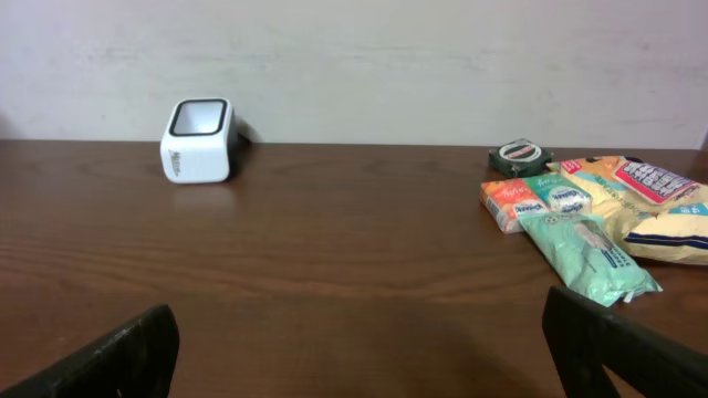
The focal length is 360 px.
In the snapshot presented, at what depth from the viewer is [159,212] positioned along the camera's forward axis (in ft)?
1.445

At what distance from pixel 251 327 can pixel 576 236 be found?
309 millimetres

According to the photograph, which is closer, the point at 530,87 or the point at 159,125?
the point at 530,87

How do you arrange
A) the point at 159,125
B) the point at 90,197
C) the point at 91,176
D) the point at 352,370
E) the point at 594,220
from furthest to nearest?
the point at 159,125, the point at 91,176, the point at 90,197, the point at 594,220, the point at 352,370

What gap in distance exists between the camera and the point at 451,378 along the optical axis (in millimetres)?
256

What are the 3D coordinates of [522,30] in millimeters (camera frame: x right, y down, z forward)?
(244, -237, 505)

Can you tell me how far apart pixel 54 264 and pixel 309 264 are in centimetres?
25.9

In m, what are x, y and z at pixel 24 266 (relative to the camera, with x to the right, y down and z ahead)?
(-0.328, 0.070, 0.358)

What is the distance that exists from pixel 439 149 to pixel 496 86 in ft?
0.419

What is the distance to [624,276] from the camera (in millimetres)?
298

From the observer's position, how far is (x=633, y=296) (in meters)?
0.318

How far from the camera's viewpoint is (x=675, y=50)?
51.0 cm

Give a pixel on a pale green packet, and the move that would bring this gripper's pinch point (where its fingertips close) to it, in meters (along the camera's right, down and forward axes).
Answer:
(586, 257), offset (0.211, 0.018, 0.224)

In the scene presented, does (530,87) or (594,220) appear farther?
(530,87)

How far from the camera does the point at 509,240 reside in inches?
15.43

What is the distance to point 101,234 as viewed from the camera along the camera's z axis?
15.81 inches

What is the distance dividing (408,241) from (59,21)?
1.976 feet

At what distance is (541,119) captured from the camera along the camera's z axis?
57.4cm
